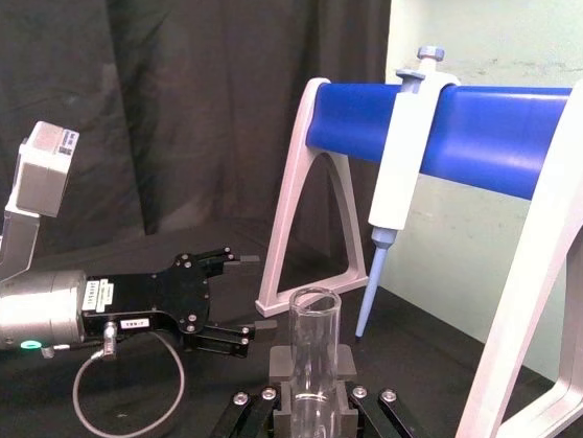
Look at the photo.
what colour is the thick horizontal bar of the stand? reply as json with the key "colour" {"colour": "blue"}
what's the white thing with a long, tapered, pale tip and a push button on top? it's a lab pipette.
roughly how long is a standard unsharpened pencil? it's about 19 cm, or 7.5 inches, long.
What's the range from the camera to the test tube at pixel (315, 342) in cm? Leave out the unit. 13.8
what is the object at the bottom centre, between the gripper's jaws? a clear glass tube
